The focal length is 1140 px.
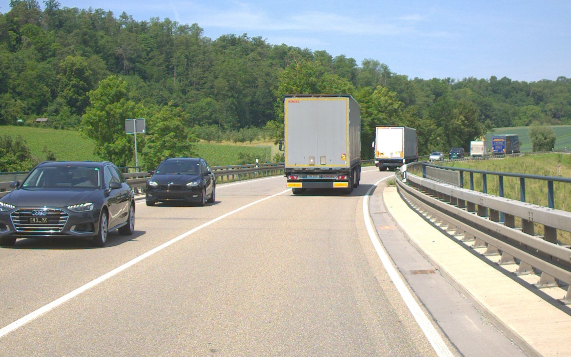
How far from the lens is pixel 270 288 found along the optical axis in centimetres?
1342

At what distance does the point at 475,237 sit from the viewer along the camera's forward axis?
61.6 ft

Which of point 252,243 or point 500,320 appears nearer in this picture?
point 500,320

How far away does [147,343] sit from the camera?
9.48m

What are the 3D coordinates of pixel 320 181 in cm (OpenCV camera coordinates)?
(133, 14, 4345)

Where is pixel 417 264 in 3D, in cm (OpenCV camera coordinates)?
(193, 125, 1667)

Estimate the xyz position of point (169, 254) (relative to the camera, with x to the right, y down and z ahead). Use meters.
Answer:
(-1.83, 1.19, 18.05)

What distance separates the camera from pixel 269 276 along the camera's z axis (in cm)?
1477

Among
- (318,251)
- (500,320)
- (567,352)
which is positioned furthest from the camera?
(318,251)

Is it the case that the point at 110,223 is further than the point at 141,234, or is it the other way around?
the point at 141,234

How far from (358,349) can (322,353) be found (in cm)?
45

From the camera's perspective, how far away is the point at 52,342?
943cm

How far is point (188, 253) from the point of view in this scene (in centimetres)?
1812

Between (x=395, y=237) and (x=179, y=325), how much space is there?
39.6 feet

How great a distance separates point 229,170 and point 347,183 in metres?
19.0

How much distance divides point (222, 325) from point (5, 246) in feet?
32.1

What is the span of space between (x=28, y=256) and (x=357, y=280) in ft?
19.0

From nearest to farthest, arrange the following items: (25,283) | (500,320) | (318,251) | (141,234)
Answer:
(500,320) → (25,283) → (318,251) → (141,234)

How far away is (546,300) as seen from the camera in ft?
37.6

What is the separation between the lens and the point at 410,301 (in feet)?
40.7

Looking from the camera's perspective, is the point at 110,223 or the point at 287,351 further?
the point at 110,223

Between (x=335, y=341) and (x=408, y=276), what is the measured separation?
18.0 ft

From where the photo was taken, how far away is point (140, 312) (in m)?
11.3
